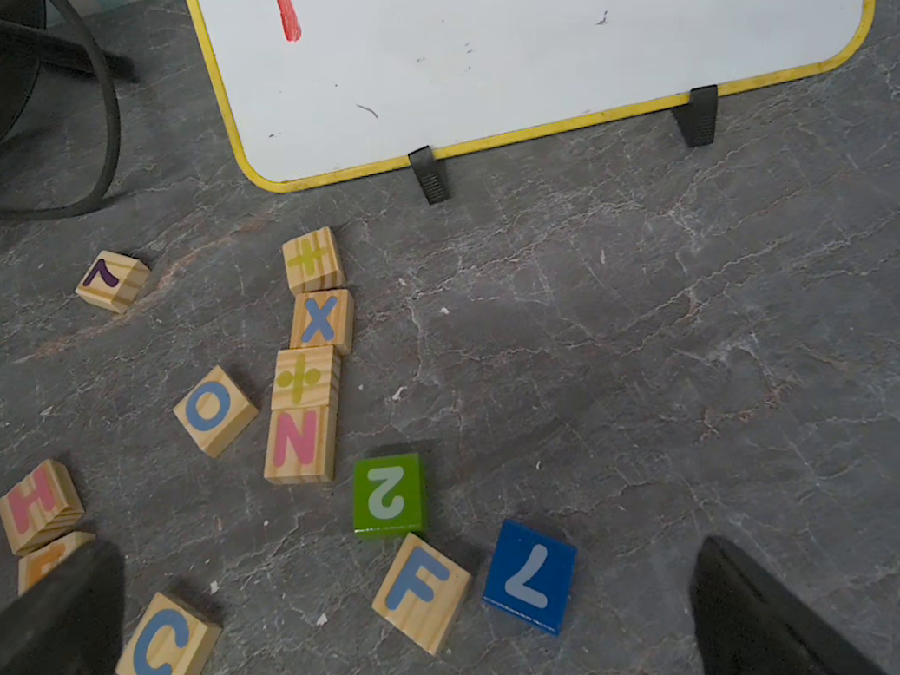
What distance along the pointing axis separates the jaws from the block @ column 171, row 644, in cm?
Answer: 8.5 cm
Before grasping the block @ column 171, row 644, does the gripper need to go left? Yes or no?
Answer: yes
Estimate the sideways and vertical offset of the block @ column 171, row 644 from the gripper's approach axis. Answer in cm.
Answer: 9.9 cm left and 15.4 cm down
